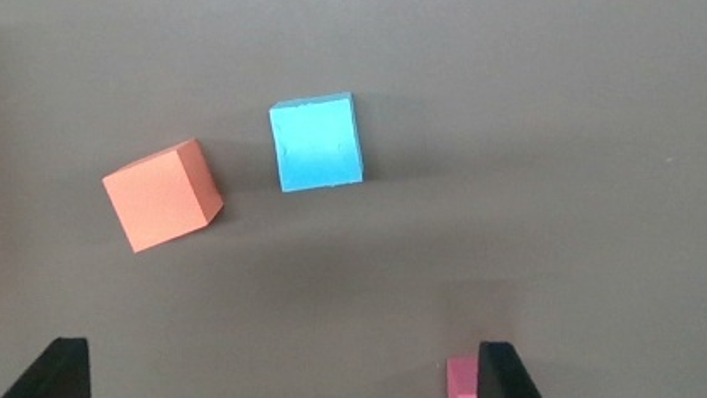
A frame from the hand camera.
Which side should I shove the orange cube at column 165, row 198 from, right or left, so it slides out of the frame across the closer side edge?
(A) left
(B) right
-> (B) right
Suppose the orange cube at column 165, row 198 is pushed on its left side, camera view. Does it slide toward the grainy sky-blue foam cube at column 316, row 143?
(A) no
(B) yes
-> (B) yes
